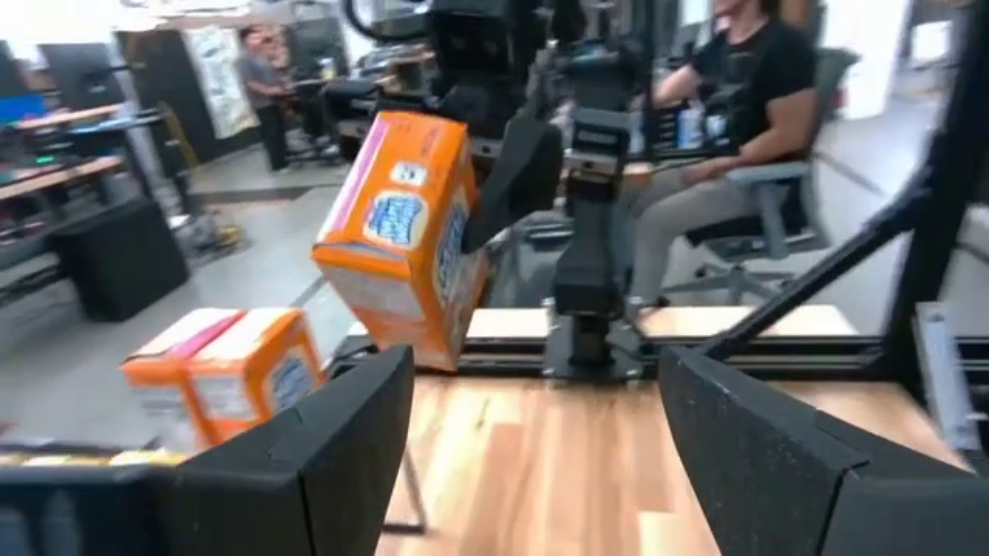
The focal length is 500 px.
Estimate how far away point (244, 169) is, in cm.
567.7
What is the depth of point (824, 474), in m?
0.060
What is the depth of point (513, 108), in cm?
28.3
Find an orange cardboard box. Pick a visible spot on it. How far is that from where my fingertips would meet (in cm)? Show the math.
Where the fingertips would meet: pixel (544, 369), depth ≈ 11.0 cm
Orange cardboard box: pixel (152, 368), depth ≈ 31.1 cm
Ahead = object depth − fingertip depth = 31.1 − 11.0 = 20.1 cm
Right of the fingertips ≈ -22.6 cm
Down from the fingertips ≈ 3.5 cm
Straight-line distance = √(ahead² + right² + down²) = √(20.1² + (-22.6)² + 3.5²) = 30.4 cm
